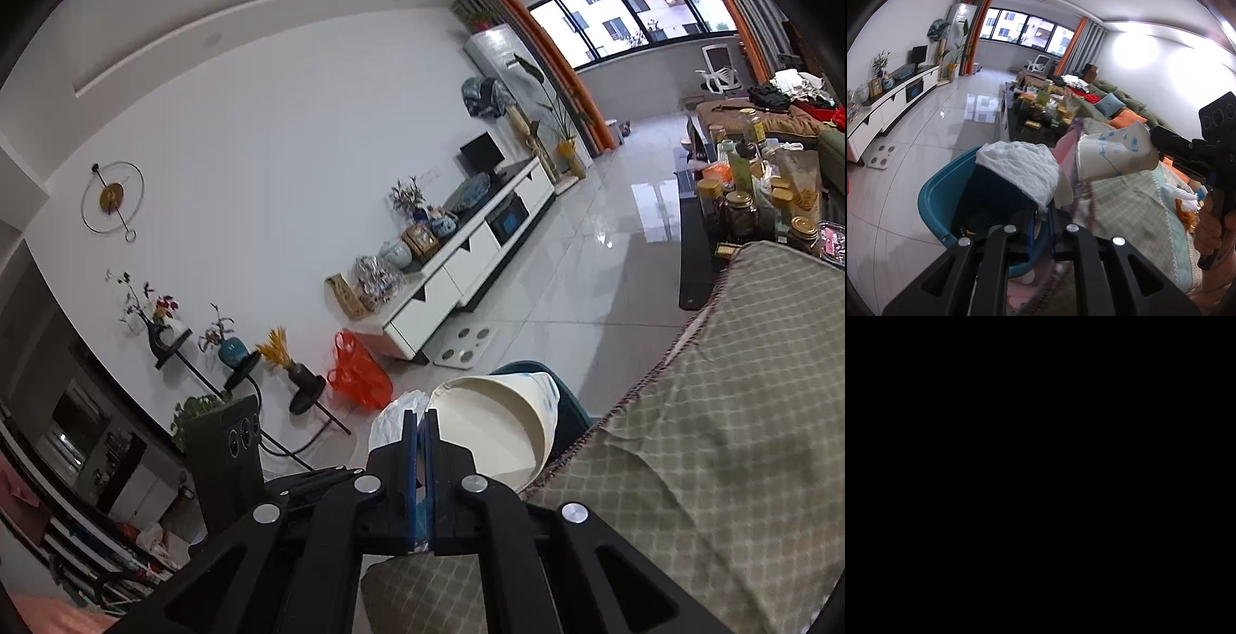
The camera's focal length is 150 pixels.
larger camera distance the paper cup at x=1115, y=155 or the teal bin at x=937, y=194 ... the teal bin
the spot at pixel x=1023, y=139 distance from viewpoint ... 80.0cm
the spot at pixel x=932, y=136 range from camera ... 108.1cm
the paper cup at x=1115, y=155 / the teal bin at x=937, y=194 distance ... 23.3cm
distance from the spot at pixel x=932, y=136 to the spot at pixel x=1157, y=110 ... 280.7cm
